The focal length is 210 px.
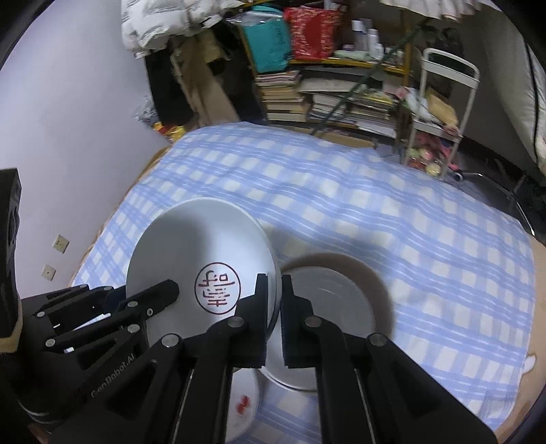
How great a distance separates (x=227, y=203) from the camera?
13.0 centimetres

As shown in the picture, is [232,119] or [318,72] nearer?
[318,72]

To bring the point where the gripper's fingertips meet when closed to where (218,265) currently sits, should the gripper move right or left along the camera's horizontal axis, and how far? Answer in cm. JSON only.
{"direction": "left", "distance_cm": 4.3}

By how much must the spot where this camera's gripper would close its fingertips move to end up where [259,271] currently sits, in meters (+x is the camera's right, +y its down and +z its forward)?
(-0.010, -0.006, 0.012)

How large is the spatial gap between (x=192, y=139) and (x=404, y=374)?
0.572 metres

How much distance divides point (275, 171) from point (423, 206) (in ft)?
0.798

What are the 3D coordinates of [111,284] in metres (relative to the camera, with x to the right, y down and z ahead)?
(-0.306, 0.111, 0.304)

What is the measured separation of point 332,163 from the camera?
12.85 inches

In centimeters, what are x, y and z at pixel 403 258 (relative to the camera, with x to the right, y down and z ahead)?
(16.4, 4.0, 22.6)

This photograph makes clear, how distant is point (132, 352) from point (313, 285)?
5.59 inches

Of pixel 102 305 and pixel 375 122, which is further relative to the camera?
pixel 375 122

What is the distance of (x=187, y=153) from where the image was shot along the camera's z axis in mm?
441

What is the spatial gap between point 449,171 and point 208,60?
4.131ft

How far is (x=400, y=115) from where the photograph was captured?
69.9 centimetres

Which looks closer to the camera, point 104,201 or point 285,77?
point 285,77

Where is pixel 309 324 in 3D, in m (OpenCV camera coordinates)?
(0.015, 0.039, 0.077)

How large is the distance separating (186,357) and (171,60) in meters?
1.077

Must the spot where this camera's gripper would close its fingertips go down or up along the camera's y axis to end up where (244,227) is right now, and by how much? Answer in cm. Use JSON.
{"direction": "up", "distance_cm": 3.6}

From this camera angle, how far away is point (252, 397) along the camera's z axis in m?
0.173

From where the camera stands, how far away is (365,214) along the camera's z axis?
0.269 m

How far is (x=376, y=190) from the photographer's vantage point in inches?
11.06

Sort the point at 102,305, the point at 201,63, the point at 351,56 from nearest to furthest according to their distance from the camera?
1. the point at 102,305
2. the point at 351,56
3. the point at 201,63

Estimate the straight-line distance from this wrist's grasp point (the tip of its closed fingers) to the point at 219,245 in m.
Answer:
0.053

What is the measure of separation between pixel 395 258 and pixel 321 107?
0.857 m

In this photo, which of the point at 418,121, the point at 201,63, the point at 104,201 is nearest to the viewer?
the point at 418,121

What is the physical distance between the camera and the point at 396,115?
0.721m

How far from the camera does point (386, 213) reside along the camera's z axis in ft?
0.851
